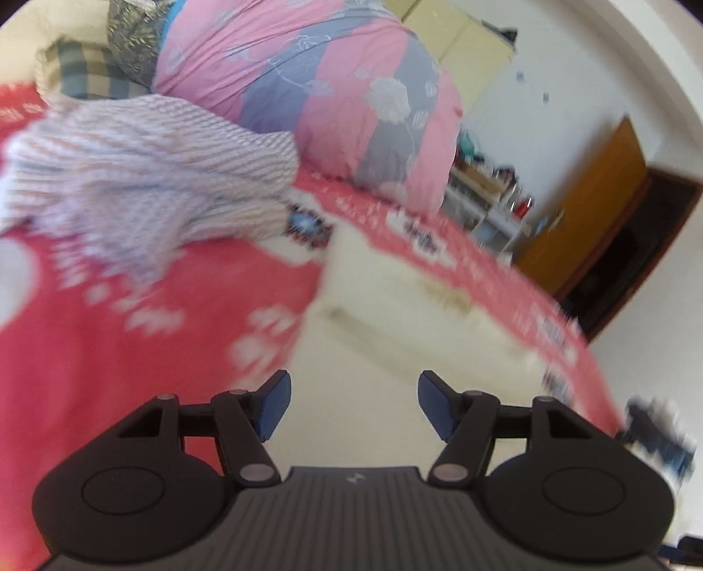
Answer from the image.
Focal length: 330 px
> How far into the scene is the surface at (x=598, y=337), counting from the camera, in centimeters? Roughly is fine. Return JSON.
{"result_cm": 190}
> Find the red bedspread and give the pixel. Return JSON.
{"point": [110, 316]}
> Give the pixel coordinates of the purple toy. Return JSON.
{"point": null}
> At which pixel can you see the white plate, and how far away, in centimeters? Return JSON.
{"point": null, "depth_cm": null}
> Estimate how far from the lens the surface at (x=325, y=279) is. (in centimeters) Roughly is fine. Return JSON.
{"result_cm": 37}
